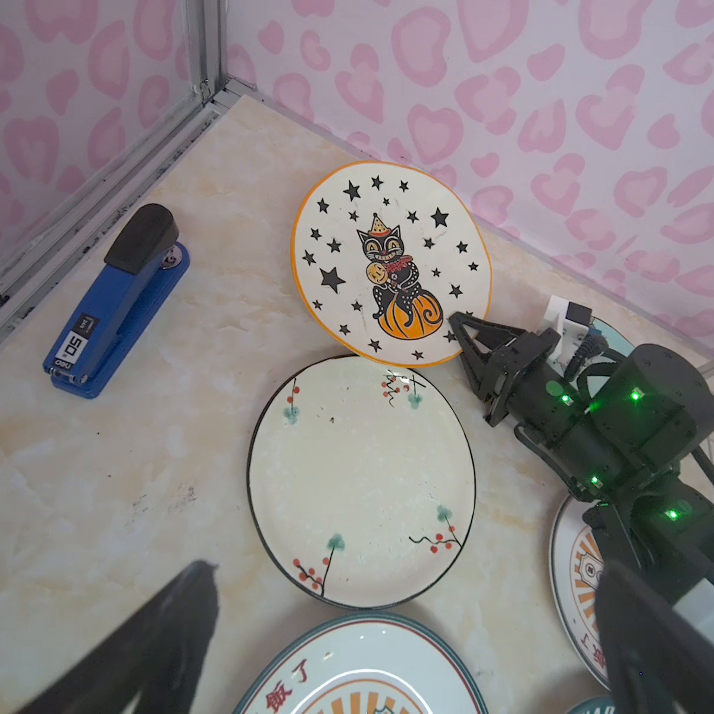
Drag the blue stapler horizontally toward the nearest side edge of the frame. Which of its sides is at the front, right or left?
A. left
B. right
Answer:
A
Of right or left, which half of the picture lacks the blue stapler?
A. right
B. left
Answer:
A
